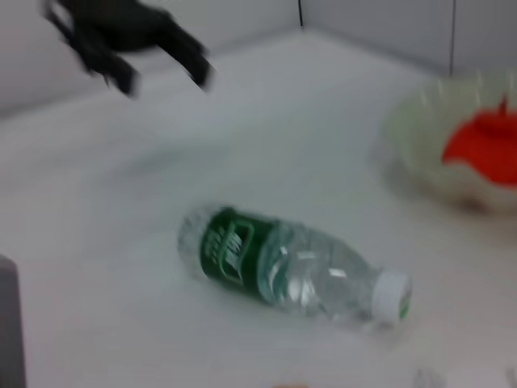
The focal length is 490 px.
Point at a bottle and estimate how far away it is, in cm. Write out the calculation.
Pixel: (284, 263)
Opposite edges: (182, 223), (407, 312)
Size in pixels = sqrt((407 - 182)**2 + (312 - 223)**2) = 242 px
Real size ~ 18.4 cm
Depth = focal length * real size / size in pixels = 490 * 18.4 / 242 = 37.3 cm
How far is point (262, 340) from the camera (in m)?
0.350
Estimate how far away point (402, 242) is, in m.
0.415
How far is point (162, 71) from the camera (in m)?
0.910
